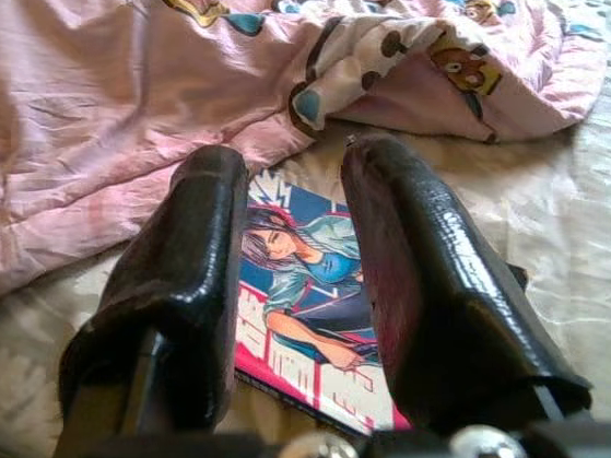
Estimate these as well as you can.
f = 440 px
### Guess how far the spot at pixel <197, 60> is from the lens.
338 mm

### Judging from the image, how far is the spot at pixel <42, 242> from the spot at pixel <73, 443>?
238 mm

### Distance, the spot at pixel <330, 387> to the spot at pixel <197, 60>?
259 mm

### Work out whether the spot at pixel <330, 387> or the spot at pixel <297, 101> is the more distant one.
The spot at pixel <297, 101>

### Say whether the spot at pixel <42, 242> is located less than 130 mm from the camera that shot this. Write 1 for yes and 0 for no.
0

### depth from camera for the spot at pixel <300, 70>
356 mm

